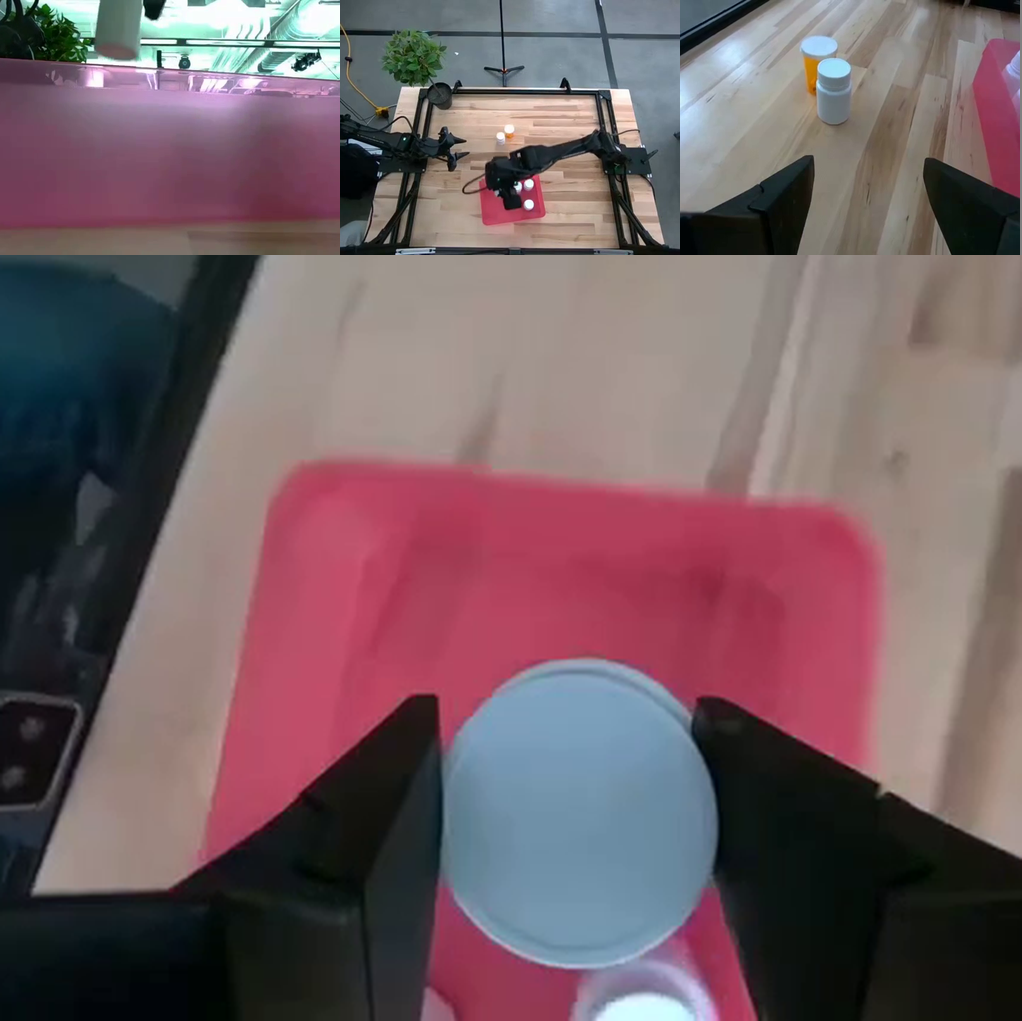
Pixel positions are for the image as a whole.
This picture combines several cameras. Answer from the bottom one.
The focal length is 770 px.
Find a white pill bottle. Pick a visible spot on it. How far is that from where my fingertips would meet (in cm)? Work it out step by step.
Where the fingertips would meet: at (580, 725), depth ≈ 10.9 cm
White pill bottle: at (580, 807), depth ≈ 9.0 cm
Forward = object depth - fingertip depth = 9.0 - 10.9 = -1.9 cm
Right of the fingertips ≈ -0.2 cm
Down from the fingertips ≈ 0.7 cm
Total distance = √(forward² + right² + down²) = √((-1.9)² + (-0.2)² + 0.7²) = 2.0 cm
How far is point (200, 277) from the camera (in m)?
0.339
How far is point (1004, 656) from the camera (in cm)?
27.0
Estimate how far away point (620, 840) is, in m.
0.089
